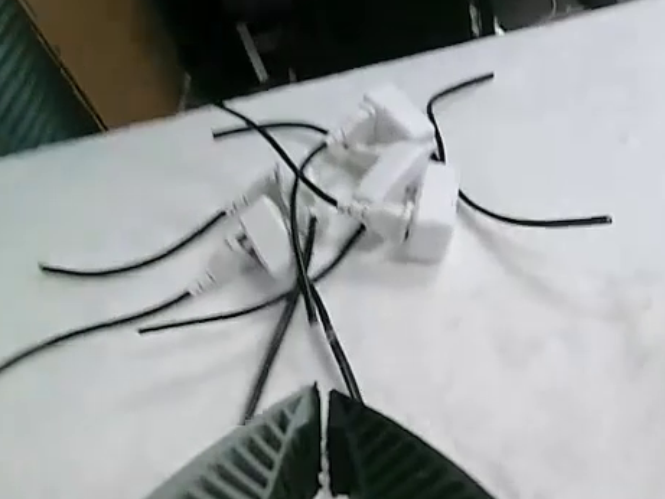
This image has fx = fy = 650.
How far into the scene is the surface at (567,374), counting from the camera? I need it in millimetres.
263mm
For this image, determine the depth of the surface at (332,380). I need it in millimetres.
284mm
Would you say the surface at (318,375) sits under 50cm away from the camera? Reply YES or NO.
YES
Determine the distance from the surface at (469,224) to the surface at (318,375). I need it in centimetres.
10.7cm
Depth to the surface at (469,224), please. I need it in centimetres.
32.3cm
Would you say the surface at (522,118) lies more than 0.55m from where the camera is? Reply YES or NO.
NO
